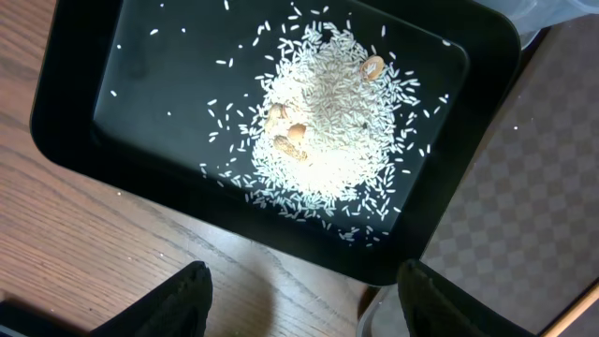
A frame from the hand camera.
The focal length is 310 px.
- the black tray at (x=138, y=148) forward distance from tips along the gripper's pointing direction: 145 millimetres
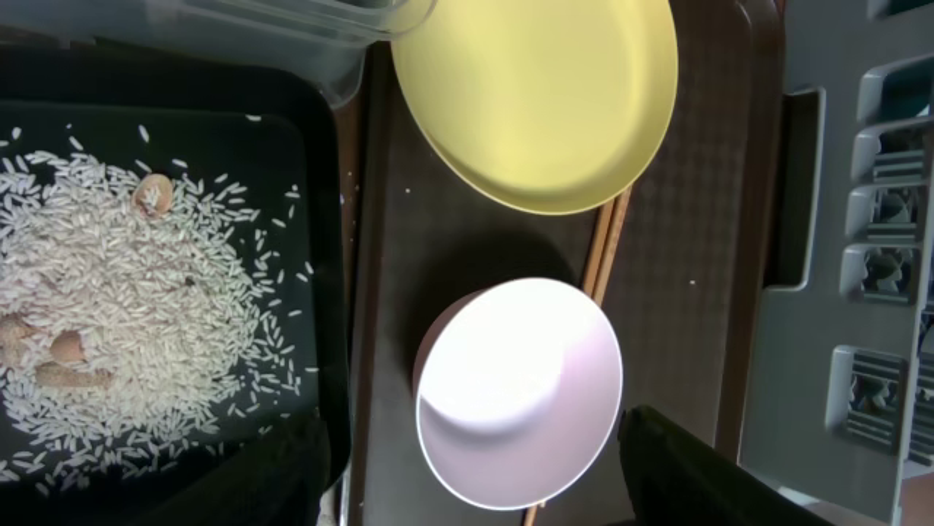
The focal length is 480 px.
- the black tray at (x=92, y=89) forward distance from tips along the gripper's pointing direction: 129 millimetres
